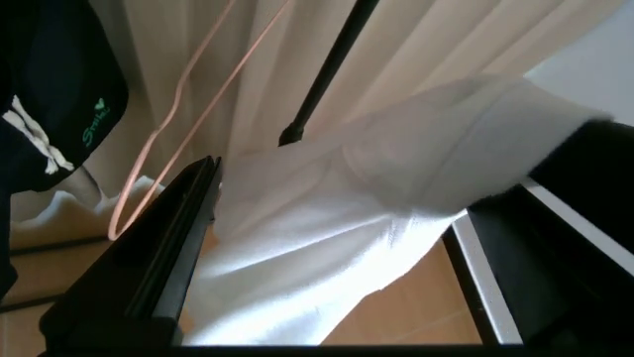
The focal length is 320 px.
[request] what depth is pixel (49,208) at
Measure in cm. Round it. Answer in JSON.
[reply] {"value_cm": 108}
[request] what depth is pixel (425,311) at
Measure in cm. Round it. Answer in JSON.
[reply] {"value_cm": 142}
[request] what depth is pixel (555,86) at
Measure in cm. Round it. Answer in JSON.
[reply] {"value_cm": 106}
[request] what depth is pixel (98,187) at
Measure in cm. Round it. Answer in JSON.
[reply] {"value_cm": 100}
[request] what depth is pixel (551,65) at
Measure in cm. Round it. Answer in JSON.
[reply] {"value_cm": 106}
[request] what depth is pixel (104,108) at
Measure in cm. Round it. Answer in JSON.
[reply] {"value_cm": 61}
[request] Pixel (80,106) closer than 20 centimetres to the lens? Answer in JSON.
[reply] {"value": false}
